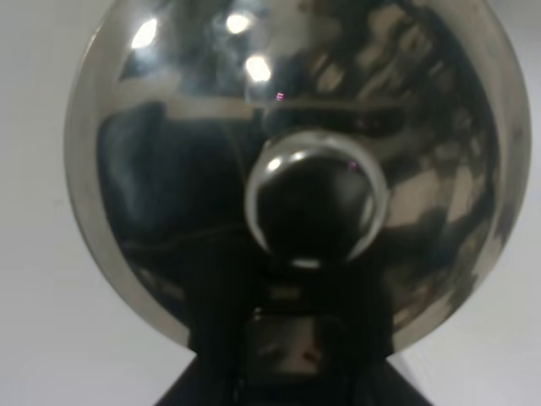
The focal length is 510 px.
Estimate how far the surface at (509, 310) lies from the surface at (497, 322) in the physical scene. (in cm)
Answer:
1.9 centimeters.
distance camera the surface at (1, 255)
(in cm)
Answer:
29.9 centimeters.
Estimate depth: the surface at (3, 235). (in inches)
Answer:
11.6 inches.
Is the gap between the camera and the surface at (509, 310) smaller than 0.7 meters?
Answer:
Yes.
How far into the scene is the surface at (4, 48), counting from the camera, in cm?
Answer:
26.5 centimeters.
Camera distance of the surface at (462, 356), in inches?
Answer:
14.0 inches.
